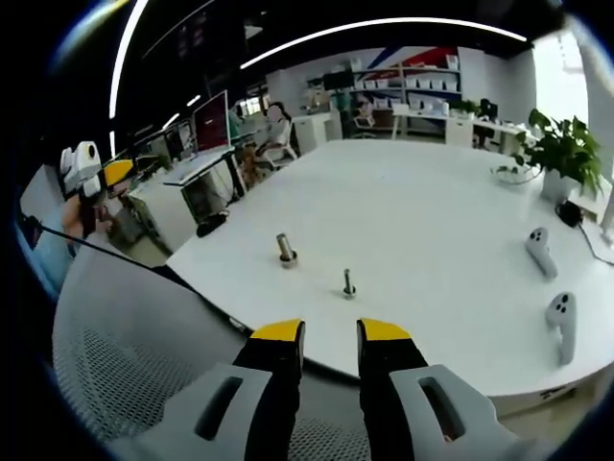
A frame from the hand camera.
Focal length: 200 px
Input: Along the camera's optical axis, how much farther is the surface at (368, 96) than the surface at (427, 187)?
A: 416 centimeters
B: 293 centimeters
C: 206 centimeters
D: 592 centimeters
Output: A
Input: Between the surface at (372, 114) and the surface at (316, 192), what's the distance?
A: 1098 centimeters
B: 523 centimeters
C: 249 centimeters
Output: B
Input: I want to know how far the surface at (330, 318) is from the camera.
A: 15 centimeters
B: 29 centimeters
C: 8 centimeters
D: 54 centimeters
Output: B
